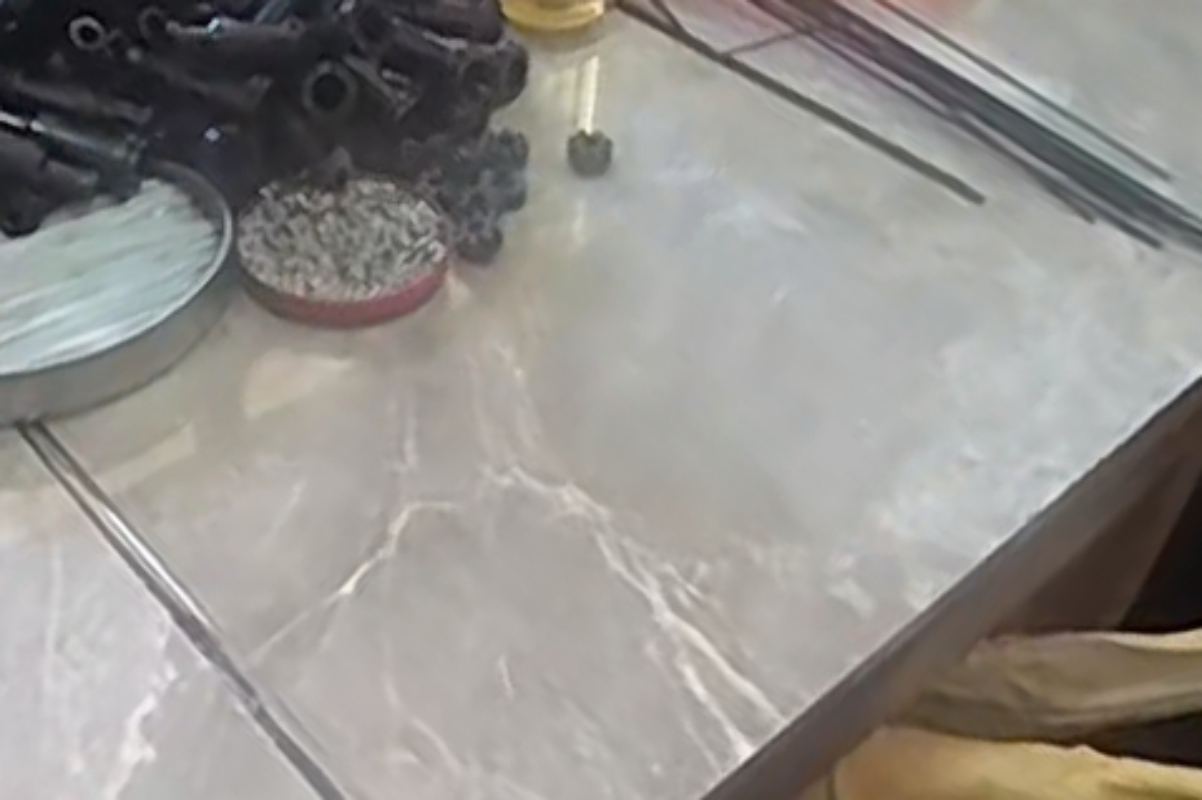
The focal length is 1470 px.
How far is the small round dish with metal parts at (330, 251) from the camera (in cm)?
56.6
